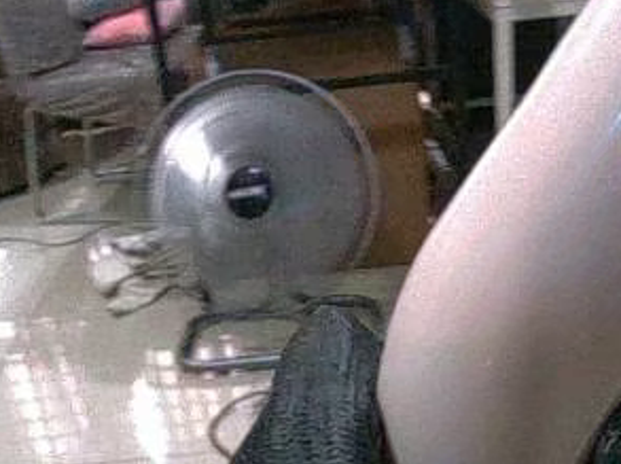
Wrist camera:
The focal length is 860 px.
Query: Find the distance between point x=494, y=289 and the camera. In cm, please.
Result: Its depth is about 7.2 cm.
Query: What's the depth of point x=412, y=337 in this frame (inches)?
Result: Maybe 3.1 in.
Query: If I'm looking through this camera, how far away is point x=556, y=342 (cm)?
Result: Somewhere near 6.8 cm.
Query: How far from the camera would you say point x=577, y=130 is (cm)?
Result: I'd estimate 6.9 cm.
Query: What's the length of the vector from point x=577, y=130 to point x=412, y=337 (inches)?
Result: 0.9 in or so.
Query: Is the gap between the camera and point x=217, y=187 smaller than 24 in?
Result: No.
